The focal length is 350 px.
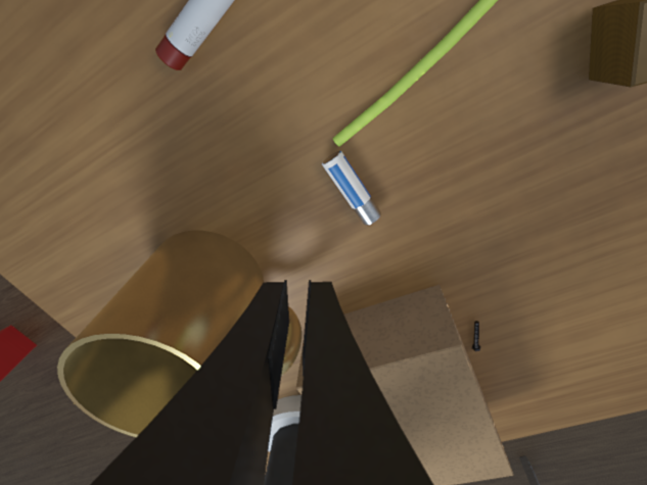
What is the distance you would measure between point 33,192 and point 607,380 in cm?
48.6

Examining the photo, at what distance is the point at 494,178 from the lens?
0.722 ft

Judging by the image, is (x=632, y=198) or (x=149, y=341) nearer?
(x=149, y=341)

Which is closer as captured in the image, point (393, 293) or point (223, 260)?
point (223, 260)

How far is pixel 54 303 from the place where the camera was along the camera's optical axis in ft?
0.994

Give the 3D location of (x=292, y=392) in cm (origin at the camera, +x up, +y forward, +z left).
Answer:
(-14.7, 34.4, 3.0)

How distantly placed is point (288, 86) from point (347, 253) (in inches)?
4.75

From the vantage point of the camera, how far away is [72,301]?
0.300 m

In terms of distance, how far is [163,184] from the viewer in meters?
0.237

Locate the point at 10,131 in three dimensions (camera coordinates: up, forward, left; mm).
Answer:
(73, 225, 205)

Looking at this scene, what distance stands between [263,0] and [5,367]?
1.992 m

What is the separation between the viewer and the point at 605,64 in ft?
0.564

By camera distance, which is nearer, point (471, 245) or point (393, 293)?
point (471, 245)

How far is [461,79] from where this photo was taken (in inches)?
7.57

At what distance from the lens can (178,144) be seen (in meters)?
0.222

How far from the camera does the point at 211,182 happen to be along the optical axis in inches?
9.23

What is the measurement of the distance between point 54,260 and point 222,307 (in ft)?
0.564
